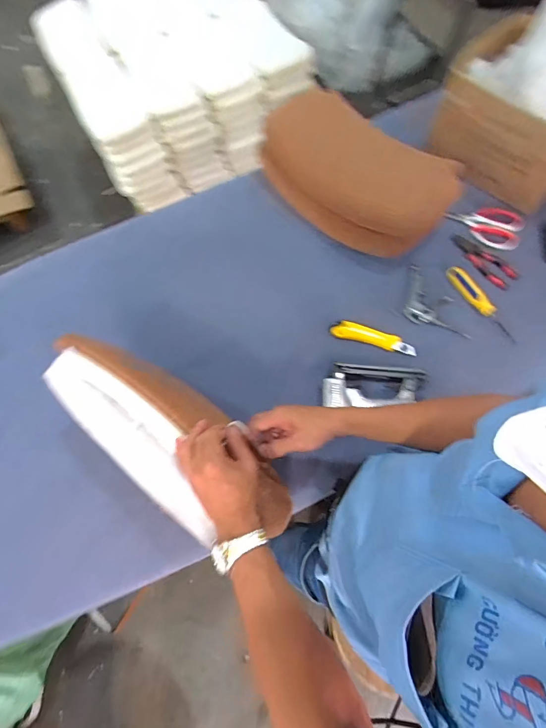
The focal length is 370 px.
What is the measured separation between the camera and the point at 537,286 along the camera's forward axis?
74.6 centimetres

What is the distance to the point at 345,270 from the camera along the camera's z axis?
801 millimetres

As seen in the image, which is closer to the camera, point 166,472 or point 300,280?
point 166,472

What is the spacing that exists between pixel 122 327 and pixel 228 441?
44.4 cm

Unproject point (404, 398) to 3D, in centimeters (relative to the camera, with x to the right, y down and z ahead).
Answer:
(24.4, 6.5, 68.5)

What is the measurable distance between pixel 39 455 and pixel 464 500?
0.730 m

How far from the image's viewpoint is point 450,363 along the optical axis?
2.358 ft

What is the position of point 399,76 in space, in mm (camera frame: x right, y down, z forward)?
(612, -1398, 1788)

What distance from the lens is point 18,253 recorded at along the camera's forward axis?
1.897m

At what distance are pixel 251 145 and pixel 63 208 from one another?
1042 millimetres

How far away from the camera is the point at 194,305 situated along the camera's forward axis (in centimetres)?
81.4

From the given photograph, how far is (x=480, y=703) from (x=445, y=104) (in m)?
0.902

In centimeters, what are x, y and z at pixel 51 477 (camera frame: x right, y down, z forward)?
(-41.6, 21.3, 69.2)

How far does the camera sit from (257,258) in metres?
0.829

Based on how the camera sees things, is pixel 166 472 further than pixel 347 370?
No

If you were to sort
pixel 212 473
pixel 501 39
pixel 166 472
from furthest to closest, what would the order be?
pixel 501 39 → pixel 166 472 → pixel 212 473

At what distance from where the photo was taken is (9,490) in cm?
68.1

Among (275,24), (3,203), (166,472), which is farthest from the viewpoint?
(3,203)

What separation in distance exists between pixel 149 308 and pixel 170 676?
3.981 feet

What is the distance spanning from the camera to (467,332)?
28.76 inches

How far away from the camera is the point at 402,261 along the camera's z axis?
779 mm

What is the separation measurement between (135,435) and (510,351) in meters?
0.679

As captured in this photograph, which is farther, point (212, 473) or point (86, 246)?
point (86, 246)
